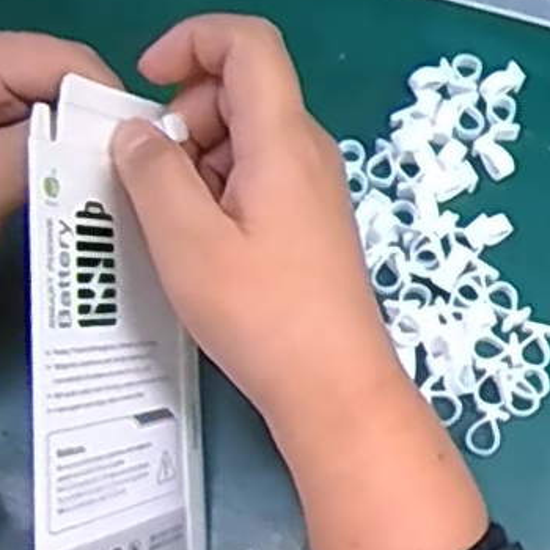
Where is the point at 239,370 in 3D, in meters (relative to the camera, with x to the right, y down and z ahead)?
(-0.010, 0.027, 0.285)

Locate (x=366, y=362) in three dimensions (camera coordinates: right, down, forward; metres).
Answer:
(0.026, 0.025, 0.288)

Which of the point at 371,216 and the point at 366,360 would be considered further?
the point at 371,216

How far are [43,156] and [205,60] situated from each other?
6.0 centimetres

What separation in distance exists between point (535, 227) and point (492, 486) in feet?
0.35

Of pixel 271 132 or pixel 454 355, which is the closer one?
pixel 271 132

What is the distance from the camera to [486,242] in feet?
1.29

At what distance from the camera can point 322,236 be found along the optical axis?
0.29 m

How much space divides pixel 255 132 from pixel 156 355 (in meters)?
0.09

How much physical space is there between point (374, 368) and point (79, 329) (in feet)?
0.28

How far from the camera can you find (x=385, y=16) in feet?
1.46

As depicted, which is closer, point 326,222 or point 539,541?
point 326,222

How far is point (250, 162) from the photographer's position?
28.8 centimetres

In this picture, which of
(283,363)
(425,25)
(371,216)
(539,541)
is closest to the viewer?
(283,363)

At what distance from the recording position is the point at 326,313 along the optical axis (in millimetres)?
282

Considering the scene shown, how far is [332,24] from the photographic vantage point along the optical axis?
442 mm

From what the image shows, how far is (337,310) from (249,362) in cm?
2.9

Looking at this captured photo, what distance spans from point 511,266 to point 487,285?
0.01 meters

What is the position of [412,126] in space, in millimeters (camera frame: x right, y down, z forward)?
(56, -61, 411)

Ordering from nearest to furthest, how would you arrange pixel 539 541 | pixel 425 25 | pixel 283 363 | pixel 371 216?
pixel 283 363
pixel 539 541
pixel 371 216
pixel 425 25

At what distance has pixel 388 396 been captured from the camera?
0.29 meters

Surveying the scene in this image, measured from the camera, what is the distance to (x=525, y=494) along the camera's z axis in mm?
361

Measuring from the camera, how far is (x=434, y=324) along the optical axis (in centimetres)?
37.8
